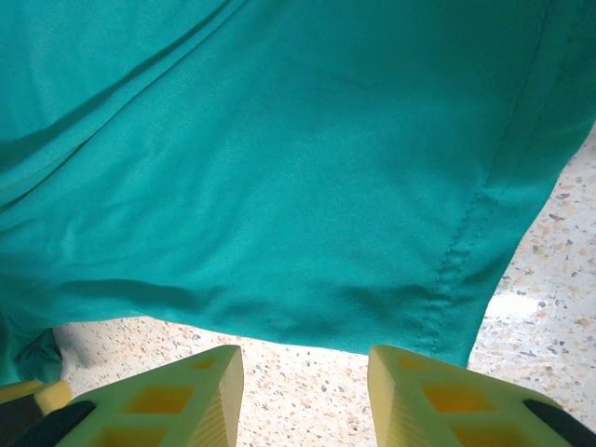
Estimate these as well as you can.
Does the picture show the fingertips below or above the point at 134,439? above
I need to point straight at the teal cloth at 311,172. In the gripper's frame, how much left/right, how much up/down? right 0.003 m, then up 0.027 m
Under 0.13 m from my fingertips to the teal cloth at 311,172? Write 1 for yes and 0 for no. 1
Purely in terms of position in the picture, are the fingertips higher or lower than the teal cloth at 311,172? lower
